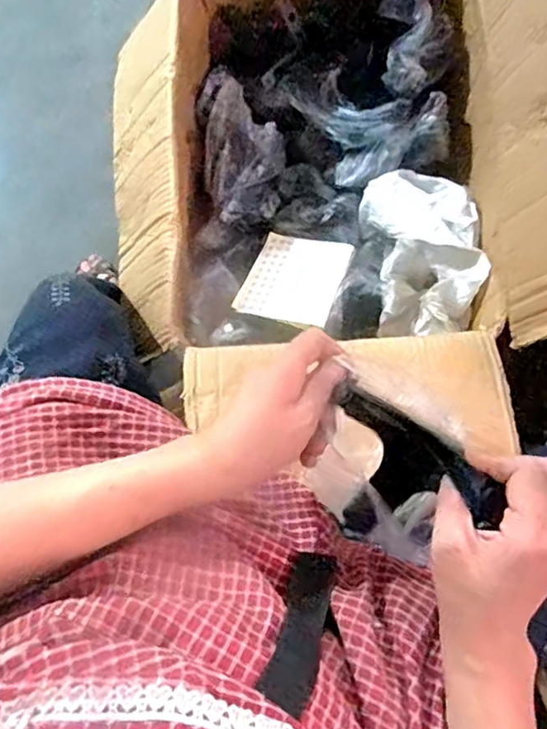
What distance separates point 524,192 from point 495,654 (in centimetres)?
47.9

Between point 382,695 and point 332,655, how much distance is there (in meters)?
0.04

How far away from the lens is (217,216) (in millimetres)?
823

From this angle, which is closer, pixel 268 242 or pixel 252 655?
pixel 252 655

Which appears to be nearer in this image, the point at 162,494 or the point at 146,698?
the point at 146,698

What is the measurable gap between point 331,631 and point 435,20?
725 mm

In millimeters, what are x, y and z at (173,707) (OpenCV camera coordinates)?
(-44, 151, 258)

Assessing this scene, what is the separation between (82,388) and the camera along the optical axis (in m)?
0.51

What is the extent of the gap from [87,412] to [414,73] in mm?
613

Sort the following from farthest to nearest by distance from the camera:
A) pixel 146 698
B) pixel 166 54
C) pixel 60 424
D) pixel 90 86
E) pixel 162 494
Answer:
pixel 90 86 → pixel 166 54 → pixel 60 424 → pixel 162 494 → pixel 146 698

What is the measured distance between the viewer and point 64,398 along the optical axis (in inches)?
19.50

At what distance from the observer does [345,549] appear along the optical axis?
47.6cm

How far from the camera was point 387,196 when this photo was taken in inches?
31.50

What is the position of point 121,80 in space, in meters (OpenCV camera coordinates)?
(-0.204, -0.379, 0.829)

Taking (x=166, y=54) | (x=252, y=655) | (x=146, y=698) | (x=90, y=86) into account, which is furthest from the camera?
(x=90, y=86)

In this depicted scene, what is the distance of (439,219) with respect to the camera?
764 mm

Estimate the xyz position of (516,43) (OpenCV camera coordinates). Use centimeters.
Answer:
(26.0, -34.4, 68.6)

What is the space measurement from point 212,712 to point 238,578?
0.14 metres

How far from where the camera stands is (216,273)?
75.8 centimetres

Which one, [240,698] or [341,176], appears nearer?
[240,698]

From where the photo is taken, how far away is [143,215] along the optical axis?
75.0 cm

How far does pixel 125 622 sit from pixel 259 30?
747mm

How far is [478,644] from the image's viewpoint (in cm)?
36.6
